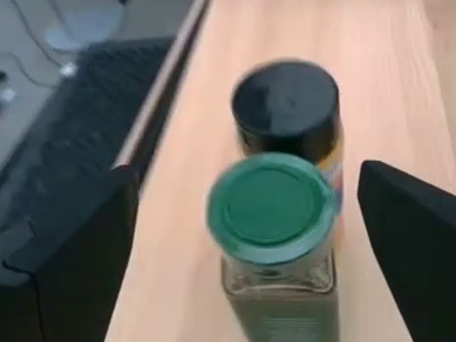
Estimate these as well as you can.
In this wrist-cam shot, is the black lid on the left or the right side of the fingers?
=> Right
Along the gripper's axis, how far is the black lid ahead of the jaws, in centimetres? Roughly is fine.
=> Approx. 7 centimetres
